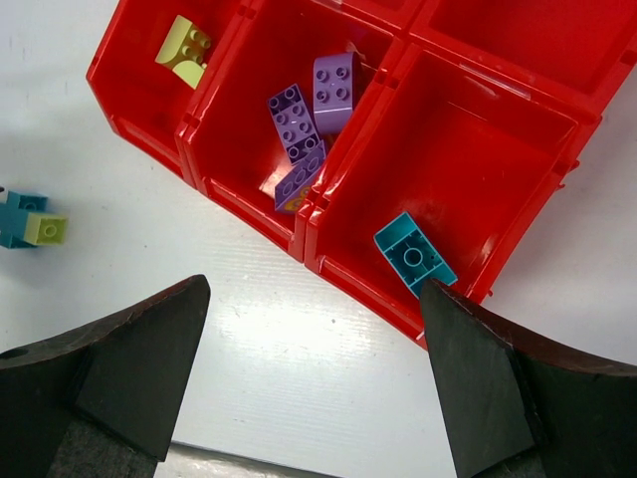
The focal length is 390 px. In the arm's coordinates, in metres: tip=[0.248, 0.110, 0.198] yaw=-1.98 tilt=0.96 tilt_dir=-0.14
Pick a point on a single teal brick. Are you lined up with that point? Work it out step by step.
Single teal brick: pixel (413, 257)
Going straight down, the gripper lands at: (391, 269)
Offset right in the picture ≈ 0.015 m
Offset up in the picture ≈ 0.009 m
Picture right, in the arm's axes = (cos(yaw), sin(yaw)) = (cos(-1.98), sin(-1.98)) = (-0.398, -0.917)
Picture up, in the arm's axes = (-sin(yaw), cos(yaw)) = (0.917, -0.398)
Move = offset right × picture right + offset up × picture up = 0.015 × (-0.398, -0.917) + 0.009 × (0.917, -0.398) = (0.002, -0.017) m
New position = tip + move = (0.248, 0.110) + (0.002, -0.017) = (0.250, 0.093) m
Distance to move = √(0.002² + (-0.017)²) = 0.017 m
Lined up (within 0.02 m)? 0.017 < 0.02, so yes
